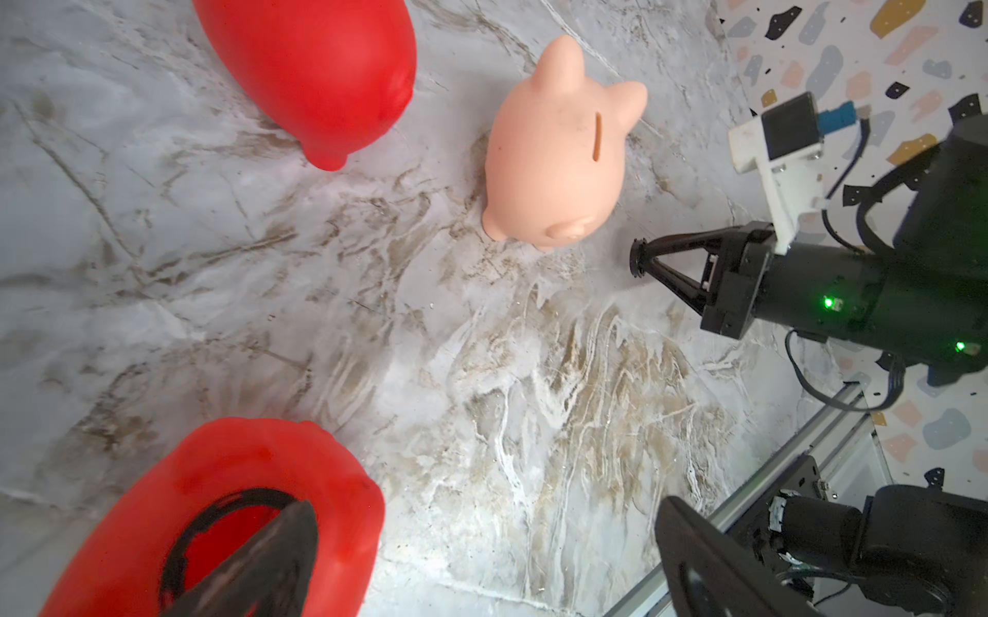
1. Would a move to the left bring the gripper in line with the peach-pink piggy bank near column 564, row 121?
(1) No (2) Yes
1
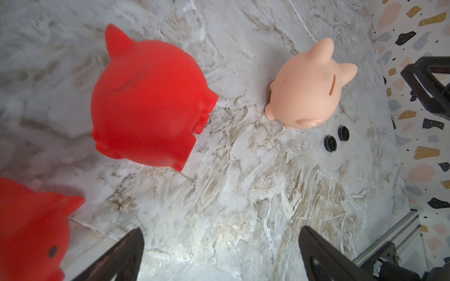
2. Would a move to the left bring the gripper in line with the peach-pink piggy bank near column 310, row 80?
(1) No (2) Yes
1
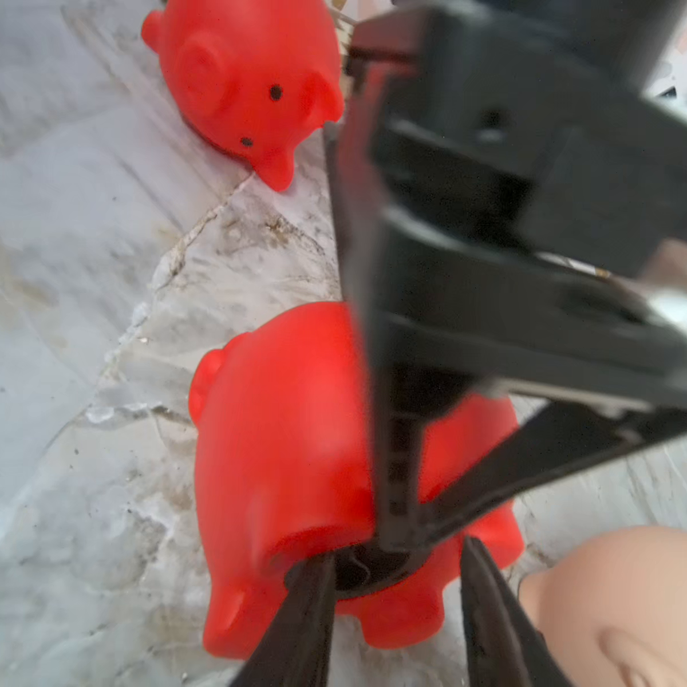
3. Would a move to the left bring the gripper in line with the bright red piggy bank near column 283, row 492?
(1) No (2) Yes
2
